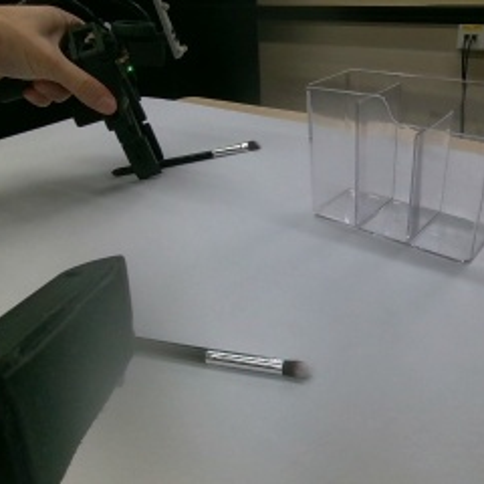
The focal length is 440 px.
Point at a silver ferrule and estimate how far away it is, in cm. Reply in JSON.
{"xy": [243, 361], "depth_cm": 22.1}
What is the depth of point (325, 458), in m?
0.18
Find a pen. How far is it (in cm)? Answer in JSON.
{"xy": [279, 368], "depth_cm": 21.5}
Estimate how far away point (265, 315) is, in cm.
25.3
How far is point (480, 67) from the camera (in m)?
1.39
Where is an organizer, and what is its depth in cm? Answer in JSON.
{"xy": [412, 134], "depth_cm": 26.3}
